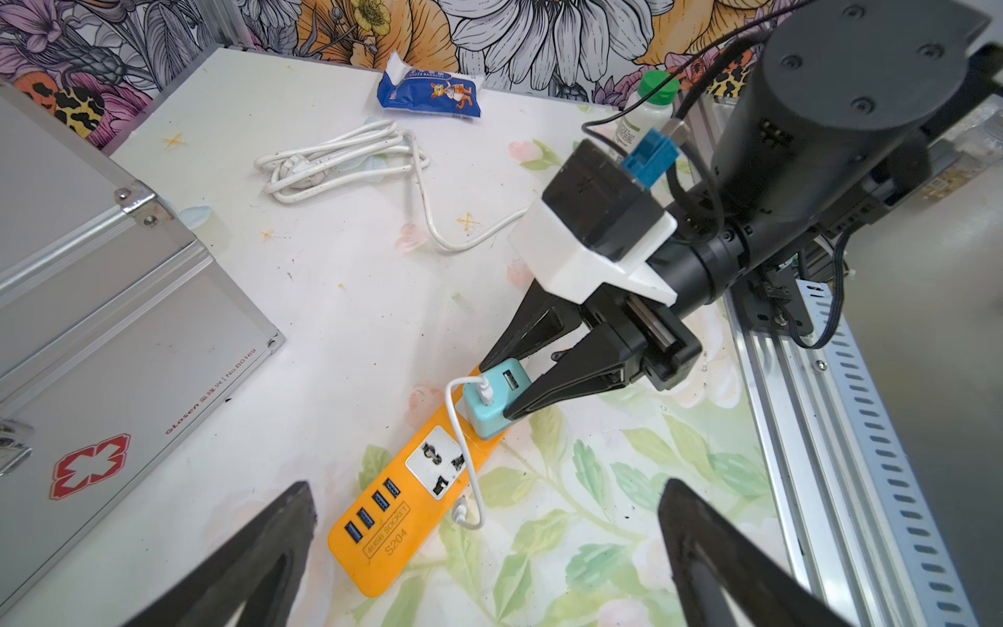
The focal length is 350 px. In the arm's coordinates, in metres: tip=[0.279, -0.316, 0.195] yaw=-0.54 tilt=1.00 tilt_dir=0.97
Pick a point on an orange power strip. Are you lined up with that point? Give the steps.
Orange power strip: pixel (401, 521)
Where the gripper would land, going straight down: (467, 515)
Error right in the picture ≈ -0.045 m
Error up in the picture ≈ -0.003 m
Picture right, in the arm's axes = (cos(yaw), sin(yaw)) = (cos(-0.54), sin(-0.54)) = (0.858, -0.514)
Picture up, in the arm's axes = (-sin(yaw), cos(yaw)) = (0.514, 0.858)
Move = error right · picture right + error up · picture up = -0.045 · (0.858, -0.514) + (-0.003) · (0.514, 0.858) = (-0.040, 0.021) m
Goal = tip + move = (0.279, -0.316) + (-0.040, 0.021) = (0.239, -0.295) m
Length of the move = √((-0.040)² + 0.021²) = 0.045 m
Lined up (within 0.02 m)? 0.045 ≥ 0.02, so no
